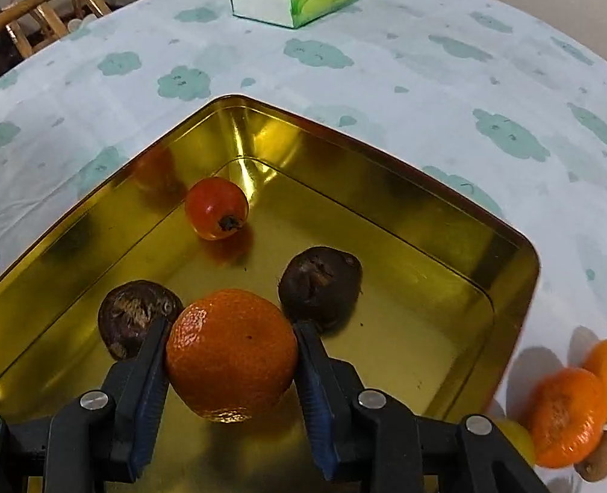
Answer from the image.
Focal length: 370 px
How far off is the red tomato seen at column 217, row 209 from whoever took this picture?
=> It's 6.7 in away.
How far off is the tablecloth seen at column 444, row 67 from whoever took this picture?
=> It's 11.3 in away.
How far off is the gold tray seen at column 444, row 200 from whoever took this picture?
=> It's 5.8 in away.
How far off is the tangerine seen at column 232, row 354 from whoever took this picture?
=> It's 3.6 in away.
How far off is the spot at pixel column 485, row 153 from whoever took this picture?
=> It's 8.9 in away.
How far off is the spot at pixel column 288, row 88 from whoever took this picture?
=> It's 10.5 in away.
